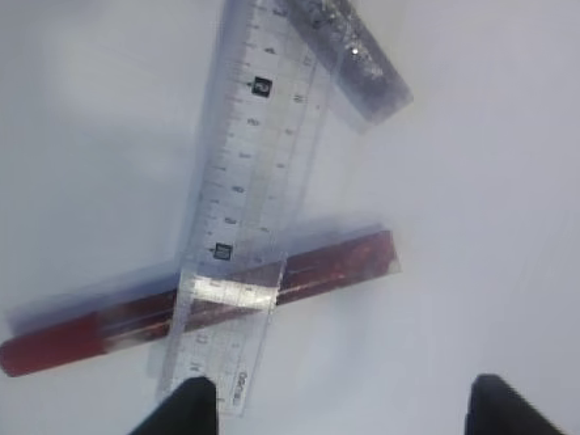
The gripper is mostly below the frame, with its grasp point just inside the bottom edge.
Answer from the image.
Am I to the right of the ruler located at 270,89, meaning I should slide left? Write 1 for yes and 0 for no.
1
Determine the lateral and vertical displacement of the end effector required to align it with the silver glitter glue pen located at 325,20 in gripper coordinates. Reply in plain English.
To center the silver glitter glue pen located at 325,20 on the tool axis, the gripper moves 5 millimeters left and 68 millimeters up.
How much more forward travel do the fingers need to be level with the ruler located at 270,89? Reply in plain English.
To be level with the ruler located at 270,89, the gripper must still advance 92 millimeters.
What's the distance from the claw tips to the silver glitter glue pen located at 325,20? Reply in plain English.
The silver glitter glue pen located at 325,20 is located 111 millimeters from the end effector's fingertips.
